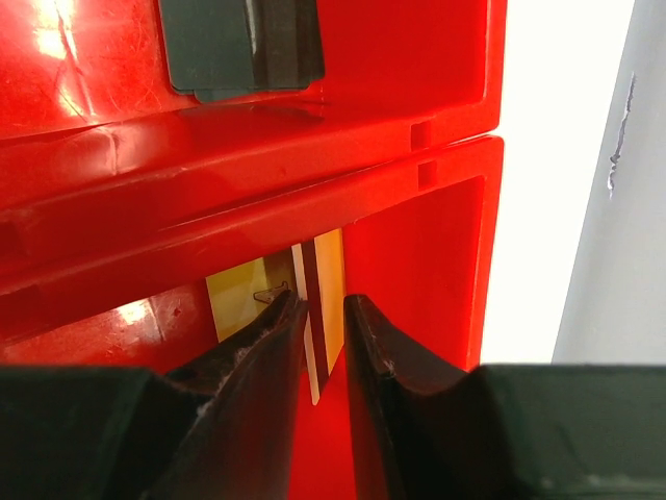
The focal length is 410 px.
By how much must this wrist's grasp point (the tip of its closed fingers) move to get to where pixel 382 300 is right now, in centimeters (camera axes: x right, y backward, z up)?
(2.4, -2.3, -0.4)

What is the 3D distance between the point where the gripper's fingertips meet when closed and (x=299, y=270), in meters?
0.014

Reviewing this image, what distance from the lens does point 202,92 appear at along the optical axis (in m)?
0.137

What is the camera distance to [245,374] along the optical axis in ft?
0.230

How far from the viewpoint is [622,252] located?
388 mm

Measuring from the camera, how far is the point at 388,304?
17.0 cm

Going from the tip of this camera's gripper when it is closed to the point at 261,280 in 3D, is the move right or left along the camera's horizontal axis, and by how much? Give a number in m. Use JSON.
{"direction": "left", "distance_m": 0.025}

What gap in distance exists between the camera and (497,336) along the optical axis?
334mm

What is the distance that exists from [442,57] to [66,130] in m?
0.112

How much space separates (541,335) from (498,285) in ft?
0.404

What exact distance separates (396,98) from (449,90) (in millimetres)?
20

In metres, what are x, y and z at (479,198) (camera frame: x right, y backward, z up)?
(0.046, -0.126, 0.015)

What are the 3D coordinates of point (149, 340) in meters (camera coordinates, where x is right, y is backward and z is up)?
(-0.069, -0.154, -0.035)

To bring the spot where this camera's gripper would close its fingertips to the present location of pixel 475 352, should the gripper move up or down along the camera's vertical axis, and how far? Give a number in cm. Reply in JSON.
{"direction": "down", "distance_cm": 2.0}

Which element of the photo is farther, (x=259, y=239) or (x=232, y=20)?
(x=232, y=20)

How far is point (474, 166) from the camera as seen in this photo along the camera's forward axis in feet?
0.388

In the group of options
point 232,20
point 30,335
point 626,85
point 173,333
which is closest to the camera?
point 30,335

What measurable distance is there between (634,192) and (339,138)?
39.4cm

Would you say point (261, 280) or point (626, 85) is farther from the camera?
point (626, 85)

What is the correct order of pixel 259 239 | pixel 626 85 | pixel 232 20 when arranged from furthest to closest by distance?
pixel 626 85
pixel 232 20
pixel 259 239

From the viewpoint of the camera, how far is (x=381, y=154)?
0.099m

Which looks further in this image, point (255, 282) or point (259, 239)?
point (255, 282)

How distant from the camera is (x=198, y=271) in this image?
7.8 centimetres

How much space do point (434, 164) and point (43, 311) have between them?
0.091 metres

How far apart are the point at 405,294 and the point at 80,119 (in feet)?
0.412

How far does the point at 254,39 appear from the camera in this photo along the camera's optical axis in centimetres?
14.1

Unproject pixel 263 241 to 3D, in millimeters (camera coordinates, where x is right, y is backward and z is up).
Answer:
(-14, -85, 1)
